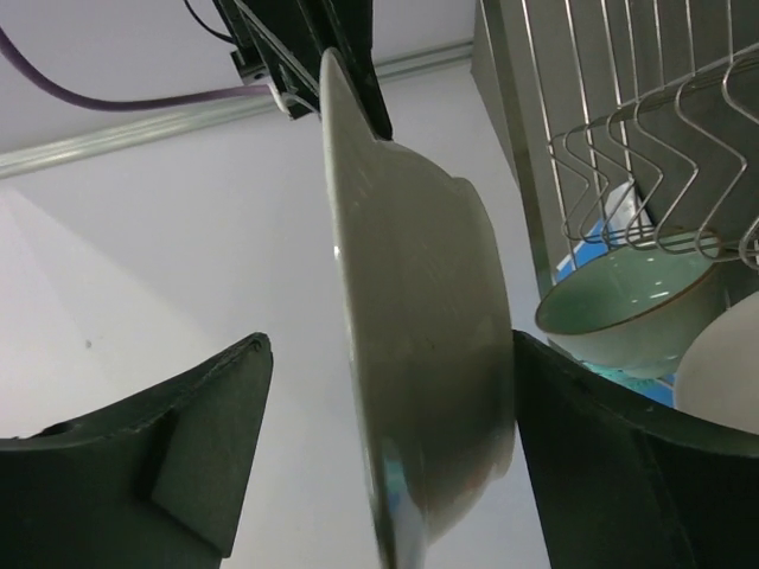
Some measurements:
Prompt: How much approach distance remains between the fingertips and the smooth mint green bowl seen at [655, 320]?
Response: 2.7 inches

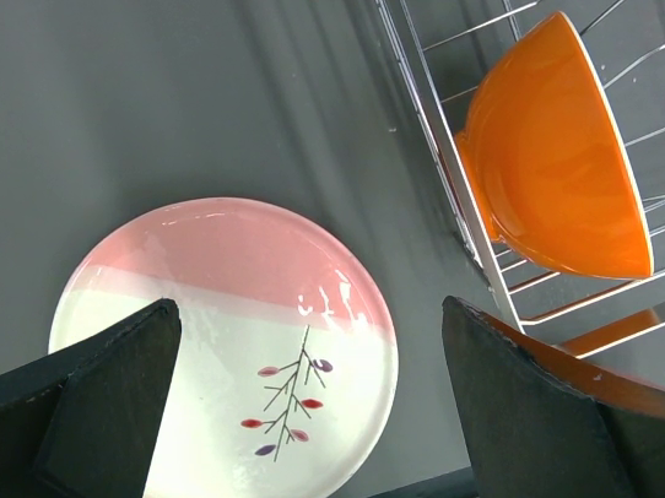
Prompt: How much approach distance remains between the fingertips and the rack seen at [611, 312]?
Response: 3.3 inches

